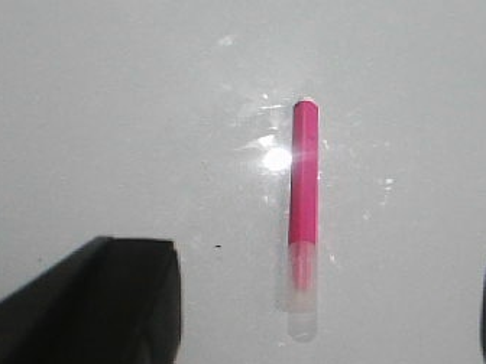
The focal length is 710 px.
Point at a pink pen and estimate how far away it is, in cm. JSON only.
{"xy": [304, 168], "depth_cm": 41.2}
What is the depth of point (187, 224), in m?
0.401
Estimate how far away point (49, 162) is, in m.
0.421
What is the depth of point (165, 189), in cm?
41.3
